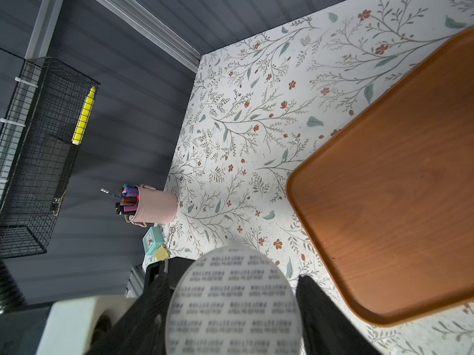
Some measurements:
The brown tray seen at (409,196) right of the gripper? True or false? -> True
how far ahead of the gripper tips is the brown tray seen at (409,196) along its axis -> 5.7 in
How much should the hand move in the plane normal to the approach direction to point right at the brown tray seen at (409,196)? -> 8.3 in to the right; 1.7 in down
